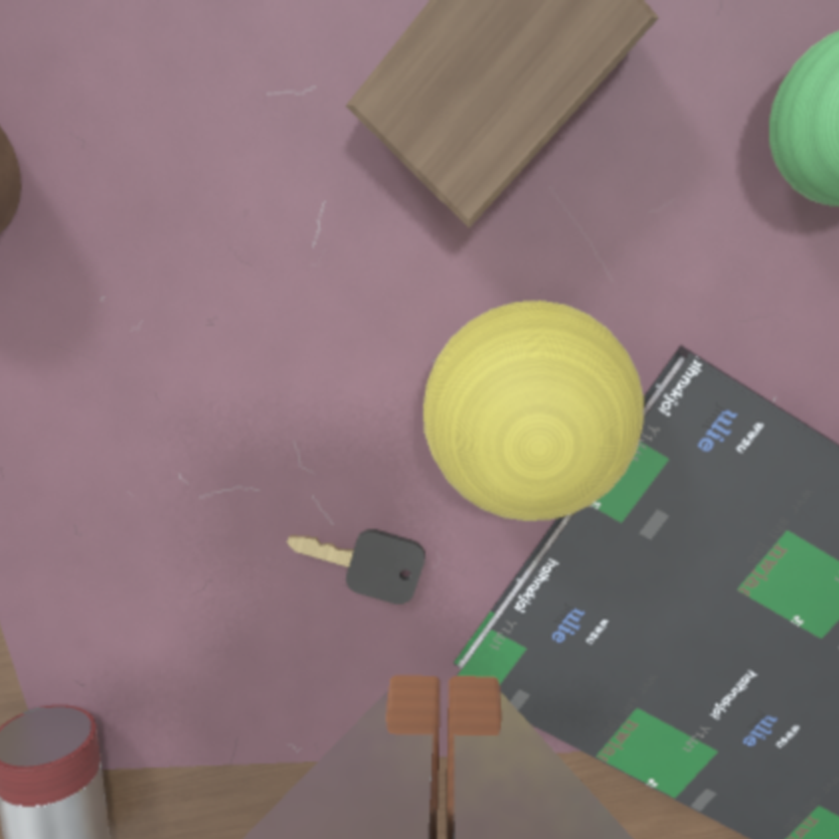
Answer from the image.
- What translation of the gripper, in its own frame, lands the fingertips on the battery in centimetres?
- 13.0 centimetres to the left / 11.9 centimetres down / 11.4 centimetres forward
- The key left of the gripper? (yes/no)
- yes
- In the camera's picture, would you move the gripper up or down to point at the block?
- up
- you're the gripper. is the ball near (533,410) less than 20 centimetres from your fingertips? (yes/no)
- yes
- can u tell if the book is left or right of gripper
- right
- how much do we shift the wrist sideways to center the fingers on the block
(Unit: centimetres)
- 1.0 centimetres to the right
